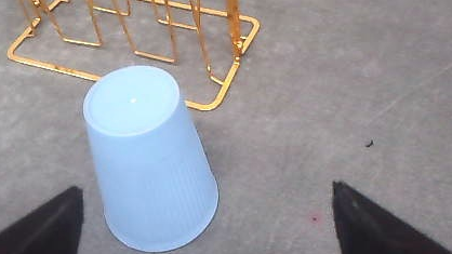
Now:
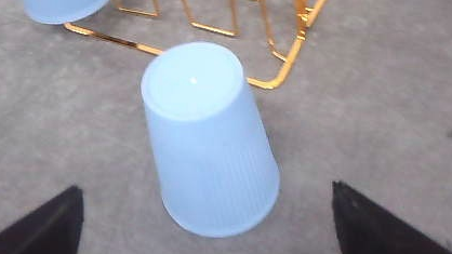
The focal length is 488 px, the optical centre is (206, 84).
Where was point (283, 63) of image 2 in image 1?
[220, 86]
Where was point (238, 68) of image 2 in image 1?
[174, 86]
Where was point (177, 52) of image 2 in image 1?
[117, 74]
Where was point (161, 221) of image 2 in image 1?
[105, 241]
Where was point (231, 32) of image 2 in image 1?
[171, 59]
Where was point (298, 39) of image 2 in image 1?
[234, 64]
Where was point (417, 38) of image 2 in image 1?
[339, 60]
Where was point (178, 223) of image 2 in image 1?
[122, 241]
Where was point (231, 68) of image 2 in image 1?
[168, 87]
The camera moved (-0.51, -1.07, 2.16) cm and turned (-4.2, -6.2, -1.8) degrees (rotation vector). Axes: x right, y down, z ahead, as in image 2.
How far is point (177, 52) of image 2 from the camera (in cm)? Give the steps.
Same point in image 1: (117, 74)
Lens distortion: small
Without the rotation = (117, 74) rotated by (4.2, 6.2, 1.8) degrees = (171, 37)
Shift in y = 37 - 52 = -15 px
Pixels from centre = 37 - 84 = -47 px
Depth = (focal length * move down - pixels from centre * move ahead) / shift = (488 * (-1.07) - (-47) * 2.16) / (-15) = (-522.16 - (-101.52)) / (-15) = -420.64 / (-15) = 28.0 cm
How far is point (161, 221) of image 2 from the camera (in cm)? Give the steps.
Same point in image 1: (105, 241)
Lens distortion: small
Without the rotation = (105, 241) rotated by (4.2, 6.2, 1.8) degrees = (156, 198)
Shift in y = 198 - 221 = -23 px
Pixels from centre = 198 - 84 = 114 px
Depth = (focal length * move down - pixels from centre * move ahead) / shift = (488 * (-1.07) - 114 * 2.16) / (-23) = (-522.16 - 246.24) / (-23) = -768.4 / (-23) = 33.4 cm
